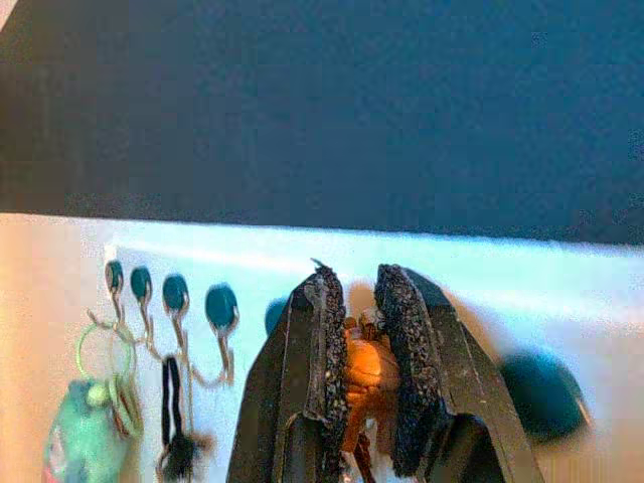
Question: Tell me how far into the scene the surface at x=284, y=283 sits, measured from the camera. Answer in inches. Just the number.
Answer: 6.0

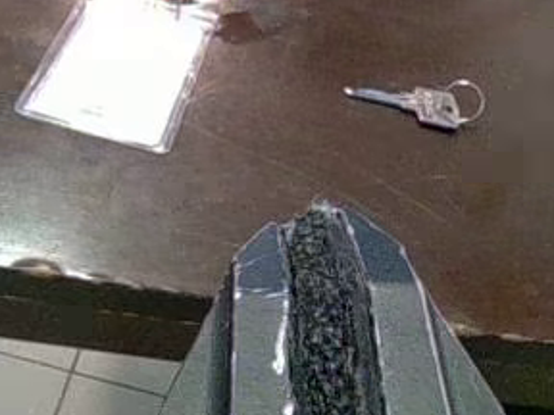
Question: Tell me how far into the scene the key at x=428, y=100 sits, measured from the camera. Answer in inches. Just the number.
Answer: 14.4

